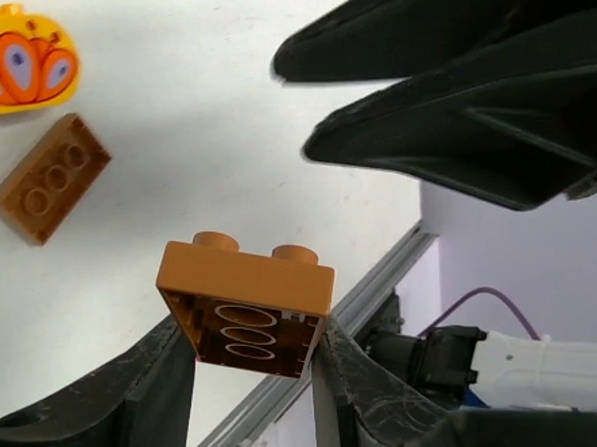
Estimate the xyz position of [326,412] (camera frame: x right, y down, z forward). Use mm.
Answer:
(5, 36, 97)

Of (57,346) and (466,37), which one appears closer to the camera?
(466,37)

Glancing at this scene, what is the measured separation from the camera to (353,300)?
0.608m

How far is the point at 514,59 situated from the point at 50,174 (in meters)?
0.222

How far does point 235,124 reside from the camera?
399 millimetres

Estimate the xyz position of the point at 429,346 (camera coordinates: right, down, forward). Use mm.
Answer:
(143, 136, 578)

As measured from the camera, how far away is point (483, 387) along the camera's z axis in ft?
1.685

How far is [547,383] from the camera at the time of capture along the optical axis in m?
0.475

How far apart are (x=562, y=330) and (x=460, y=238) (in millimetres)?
203

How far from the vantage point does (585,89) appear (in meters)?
0.136

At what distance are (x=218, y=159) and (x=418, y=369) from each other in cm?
33.8

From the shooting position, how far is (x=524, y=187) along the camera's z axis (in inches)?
6.21

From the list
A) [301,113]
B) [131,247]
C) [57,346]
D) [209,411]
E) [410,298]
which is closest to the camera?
[57,346]

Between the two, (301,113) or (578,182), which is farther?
(301,113)

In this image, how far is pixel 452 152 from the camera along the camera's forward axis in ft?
0.471

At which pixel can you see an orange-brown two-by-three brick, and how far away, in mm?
[244, 290], 93 mm

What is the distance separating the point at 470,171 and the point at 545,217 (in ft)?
2.199

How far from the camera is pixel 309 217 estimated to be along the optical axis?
50.4cm

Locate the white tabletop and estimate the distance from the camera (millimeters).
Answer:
(202, 112), 366 millimeters
